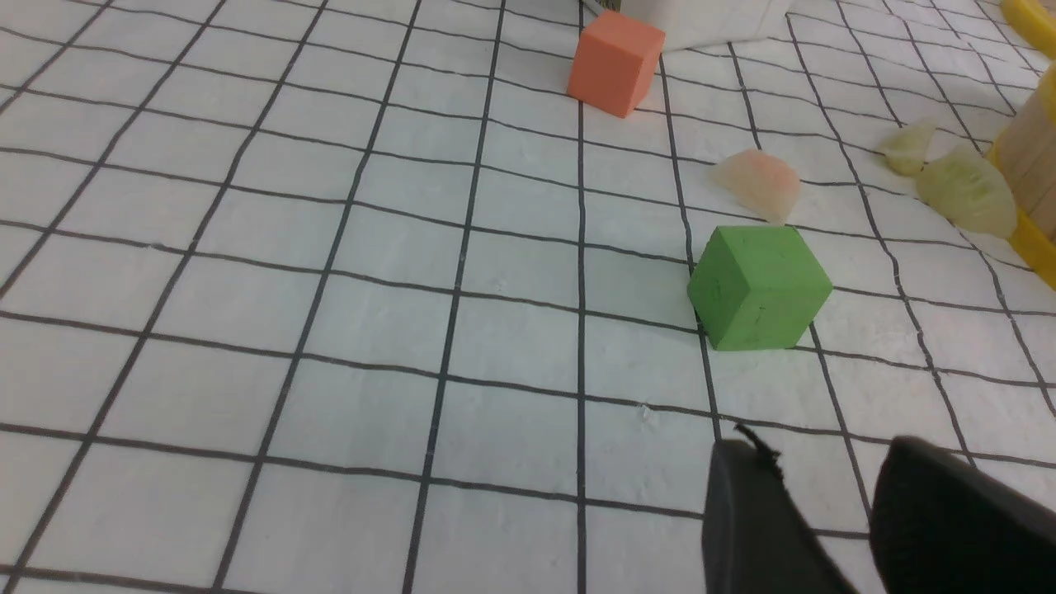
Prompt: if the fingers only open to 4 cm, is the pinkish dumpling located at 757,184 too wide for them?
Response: No.

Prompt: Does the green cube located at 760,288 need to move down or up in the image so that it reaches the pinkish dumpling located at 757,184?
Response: Up.

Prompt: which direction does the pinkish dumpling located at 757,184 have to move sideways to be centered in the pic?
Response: Left.

